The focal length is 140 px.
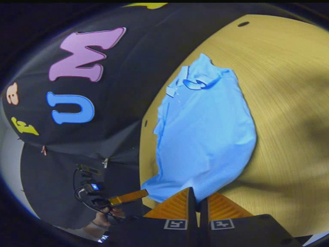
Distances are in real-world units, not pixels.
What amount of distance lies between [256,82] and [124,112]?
2.557 feet

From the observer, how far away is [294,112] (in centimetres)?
11.3

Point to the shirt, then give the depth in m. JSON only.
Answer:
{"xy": [204, 136], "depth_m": 0.273}

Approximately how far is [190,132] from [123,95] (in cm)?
53.2

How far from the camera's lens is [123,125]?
940 mm

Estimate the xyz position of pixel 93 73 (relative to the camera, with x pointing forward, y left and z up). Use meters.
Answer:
(0.533, 0.342, 0.260)

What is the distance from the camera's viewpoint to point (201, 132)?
0.288 m

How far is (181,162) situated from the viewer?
0.337 metres

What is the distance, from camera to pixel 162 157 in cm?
46.8

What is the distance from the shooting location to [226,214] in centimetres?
6.9

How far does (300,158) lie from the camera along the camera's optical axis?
0.093 metres

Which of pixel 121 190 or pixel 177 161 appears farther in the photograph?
pixel 121 190

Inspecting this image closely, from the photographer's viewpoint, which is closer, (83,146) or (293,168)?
(293,168)

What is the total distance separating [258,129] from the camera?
16.2cm

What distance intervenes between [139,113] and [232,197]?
822 millimetres

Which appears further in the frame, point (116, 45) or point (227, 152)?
point (116, 45)

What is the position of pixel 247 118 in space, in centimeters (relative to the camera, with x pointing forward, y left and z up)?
(18.0, -12.4, 1.1)

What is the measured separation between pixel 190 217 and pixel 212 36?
0.571 meters
